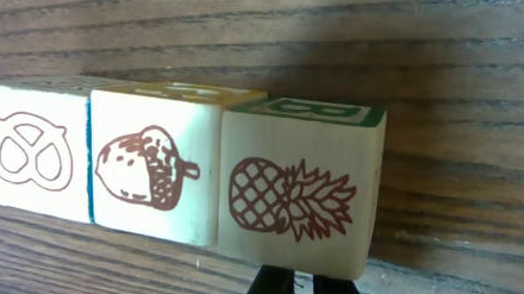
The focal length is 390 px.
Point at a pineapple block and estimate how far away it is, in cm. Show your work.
Location: (300, 155)
Endpoints: (221, 178), (376, 195)
Size in the image = sqrt((376 - 221)**2 + (195 - 178)**2) = 156 px
Real size ~ 3.0 cm
Depth = focal length * real size / size in the image = 390 * 3.0 / 156 = 7.5 cm
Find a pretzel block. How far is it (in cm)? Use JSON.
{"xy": [33, 118], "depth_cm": 8.4}
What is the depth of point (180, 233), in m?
0.081
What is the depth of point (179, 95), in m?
0.083
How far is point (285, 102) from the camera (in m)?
0.092
